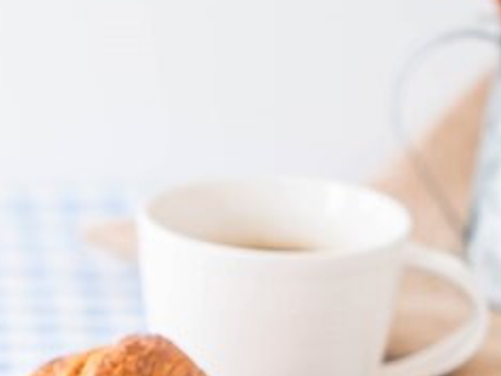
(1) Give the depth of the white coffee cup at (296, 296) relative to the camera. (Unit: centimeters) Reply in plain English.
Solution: Approximately 92 centimeters.
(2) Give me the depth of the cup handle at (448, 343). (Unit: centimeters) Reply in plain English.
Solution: 97 centimeters or so.
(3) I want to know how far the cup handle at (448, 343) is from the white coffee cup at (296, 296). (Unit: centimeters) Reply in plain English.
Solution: 8 centimeters or so.
